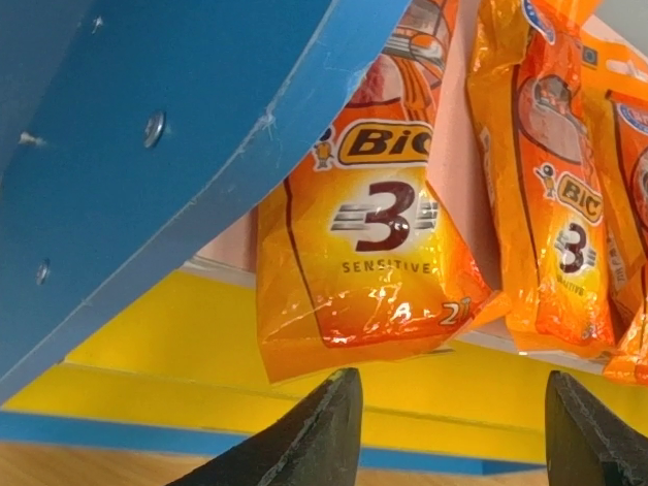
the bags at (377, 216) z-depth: 18.2 cm
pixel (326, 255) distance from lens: 18.1 cm
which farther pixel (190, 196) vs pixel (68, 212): pixel (68, 212)
